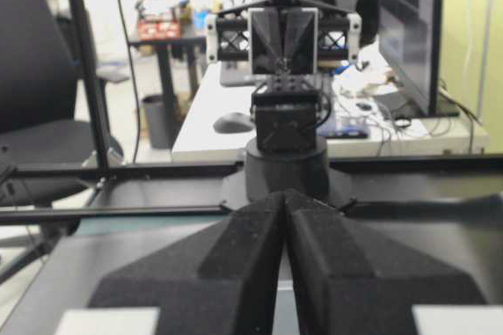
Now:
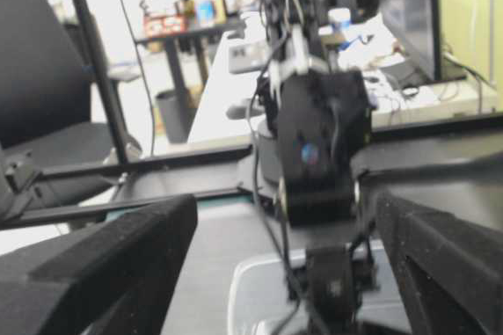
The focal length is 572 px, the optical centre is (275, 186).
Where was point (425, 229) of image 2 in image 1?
on the gripper
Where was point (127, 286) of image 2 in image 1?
on the gripper
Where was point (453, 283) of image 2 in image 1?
on the gripper
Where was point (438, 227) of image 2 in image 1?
on the gripper
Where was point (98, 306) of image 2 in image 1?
on the gripper
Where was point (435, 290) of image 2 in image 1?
on the gripper
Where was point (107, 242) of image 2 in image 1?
on the gripper
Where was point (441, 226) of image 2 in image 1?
on the gripper
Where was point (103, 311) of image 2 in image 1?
on the gripper
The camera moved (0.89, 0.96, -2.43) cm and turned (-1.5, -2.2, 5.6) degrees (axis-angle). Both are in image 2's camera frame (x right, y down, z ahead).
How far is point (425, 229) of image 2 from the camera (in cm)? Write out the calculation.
Match in image 1: it moves with the camera, so can't triangulate
Depth ≈ 11.6 cm
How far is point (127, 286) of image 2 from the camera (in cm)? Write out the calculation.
Match in image 1: it moves with the camera, so can't triangulate
Depth ≈ 11.0 cm
